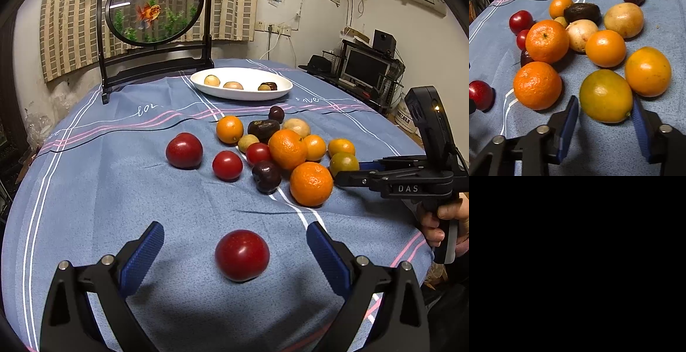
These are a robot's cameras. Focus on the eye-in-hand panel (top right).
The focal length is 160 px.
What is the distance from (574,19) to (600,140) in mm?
137

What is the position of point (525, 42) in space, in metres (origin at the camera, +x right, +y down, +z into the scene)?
(-0.054, -0.044, 0.150)

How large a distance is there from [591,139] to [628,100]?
44mm

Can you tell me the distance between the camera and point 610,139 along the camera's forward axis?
0.12 meters

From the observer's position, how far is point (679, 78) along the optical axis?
11.3 centimetres

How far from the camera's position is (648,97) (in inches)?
4.69

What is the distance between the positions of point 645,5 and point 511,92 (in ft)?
0.66

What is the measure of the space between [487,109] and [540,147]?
154 millimetres

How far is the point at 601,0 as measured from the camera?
0.21 m

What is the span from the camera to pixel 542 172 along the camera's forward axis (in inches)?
2.29

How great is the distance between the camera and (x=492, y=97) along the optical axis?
0.19 m

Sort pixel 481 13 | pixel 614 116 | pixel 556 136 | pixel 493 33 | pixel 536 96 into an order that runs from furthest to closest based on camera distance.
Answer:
pixel 481 13
pixel 493 33
pixel 536 96
pixel 614 116
pixel 556 136

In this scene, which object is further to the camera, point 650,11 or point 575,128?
point 650,11

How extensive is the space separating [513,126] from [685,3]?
0.24m

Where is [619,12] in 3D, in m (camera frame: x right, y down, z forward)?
(0.042, -0.077, 0.143)

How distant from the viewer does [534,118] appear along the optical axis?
5.92 inches

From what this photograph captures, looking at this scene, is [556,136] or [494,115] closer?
[556,136]

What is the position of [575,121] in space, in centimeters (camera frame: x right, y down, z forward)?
(-0.2, 2.4, 11.2)

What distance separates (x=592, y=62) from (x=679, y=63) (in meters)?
0.08

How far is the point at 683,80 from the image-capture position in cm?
11.1

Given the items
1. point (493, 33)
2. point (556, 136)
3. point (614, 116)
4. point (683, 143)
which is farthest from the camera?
point (493, 33)

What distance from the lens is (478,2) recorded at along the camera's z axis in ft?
4.76

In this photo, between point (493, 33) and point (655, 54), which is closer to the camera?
point (655, 54)
